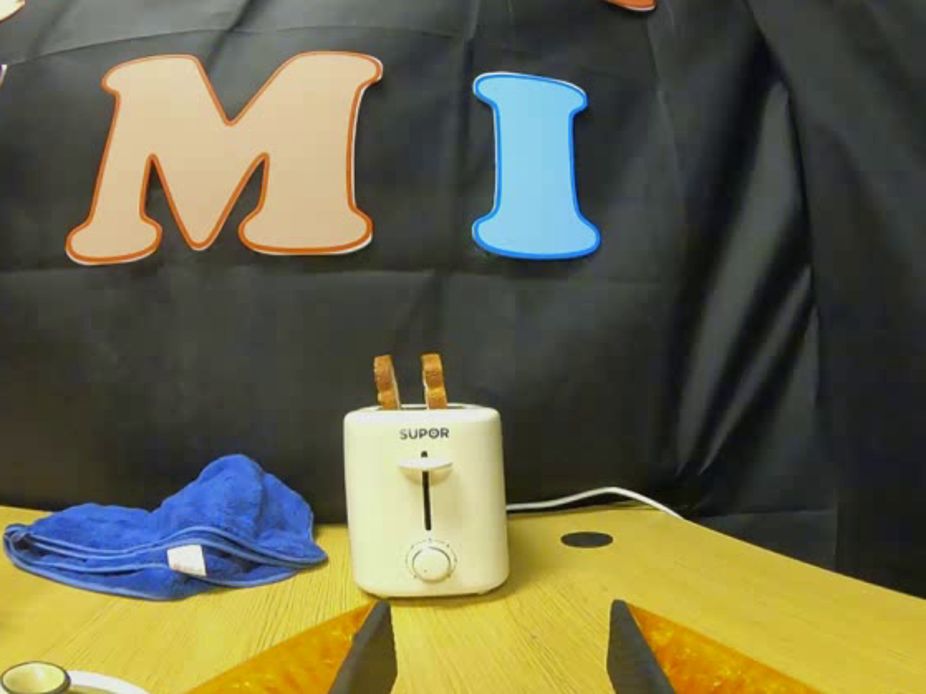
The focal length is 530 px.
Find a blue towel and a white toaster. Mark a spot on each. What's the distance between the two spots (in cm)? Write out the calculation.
Blue towel: pixel (98, 549), depth ≈ 37.3 cm
White toaster: pixel (423, 449), depth ≈ 39.0 cm
Offset in the image plane ≈ 35.7 cm
Depth offset = 39.0 − 37.3 = 1.7 cm
Total distance = √(offset in the image plane² + depth offset²) = √(35.7² + 1.7²) = 35.7 cm
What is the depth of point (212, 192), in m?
0.54
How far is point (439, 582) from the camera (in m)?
0.39
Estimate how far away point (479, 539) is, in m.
0.40
